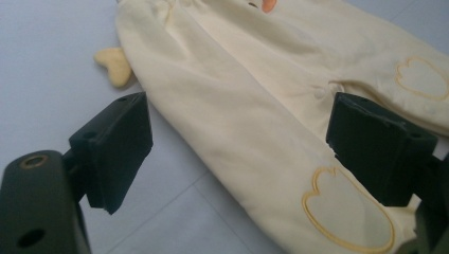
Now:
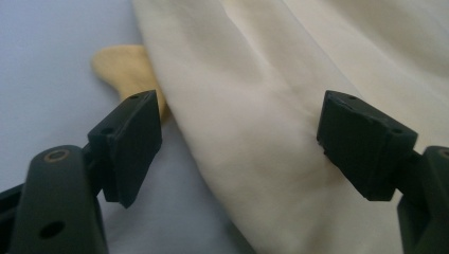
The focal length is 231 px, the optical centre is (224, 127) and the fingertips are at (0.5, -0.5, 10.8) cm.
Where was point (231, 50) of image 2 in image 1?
[169, 44]
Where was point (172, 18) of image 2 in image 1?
[138, 32]
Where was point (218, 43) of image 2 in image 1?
[162, 41]
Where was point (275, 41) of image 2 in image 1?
[194, 40]
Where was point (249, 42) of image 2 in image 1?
[180, 41]
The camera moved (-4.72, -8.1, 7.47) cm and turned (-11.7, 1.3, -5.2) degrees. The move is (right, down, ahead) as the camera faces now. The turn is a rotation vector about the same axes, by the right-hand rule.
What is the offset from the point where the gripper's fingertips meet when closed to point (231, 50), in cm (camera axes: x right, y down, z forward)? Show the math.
Same point in image 1: (169, 44)
Lens distortion: small
Without the rotation = (169, 44) rotated by (11.7, -1.3, 5.2) degrees = (168, -21)
Disparity in y = -21 - 50 = -71 px
Pixels from centre = -21 - 127 = -148 px
Depth = (focal length × move down - pixels from centre × move ahead) / disparity = (231 × (-8.1) - (-148) × 7.47) / (-71) = (-1871.1 - (-1105.56)) / (-71) = -765.54 / (-71) = 10.8 cm
Right of the camera = (x - centre x) × depth / focal length = (231 - 224) × 10.8 / 231 = 0.3 cm
Down from the camera = (y - centre y) × depth / focal length = (50 - 127) × 10.8 / 231 = -3.6 cm
From the fingertips = (right, down, depth) - fingertips = (0.3, -3.6, 10.8) - (0.5, -0.5, 10.8) = (-0.2, -3.1, 0.0) cm
Is that point where the fingertips would close? no
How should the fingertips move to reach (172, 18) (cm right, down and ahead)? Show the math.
Same point in image 1: (138, 32)
Lens distortion: small
Without the rotation = (138, 32) rotated by (11.7, -1.3, 5.2) degrees = (134, -39)
Disparity in y = -39 - 18 = -57 px
Pixels from centre = -39 - 127 = -166 px
Depth = (focal length × move down - pixels from centre × move ahead) / disparity = (231 × (-8.1) - (-166) × 7.47) / (-57) = (-1871.1 - (-1240.02)) / (-57) = -631.08 / (-57) = 11.1 cm
Right of the camera = (x - centre x) × depth / focal length = (172 - 224) × 11.1 / 231 = -2.5 cm
Down from the camera = (y - centre y) × depth / focal length = (18 - 127) × 11.1 / 231 = -5.2 cm
From the fingertips = (right, down, depth) - fingertips = (-2.5, -5.2, 11.1) - (0.5, -0.5, 10.8) = (-3.0, -4.7, 0.3) cm
Is that point where the fingertips would close? no
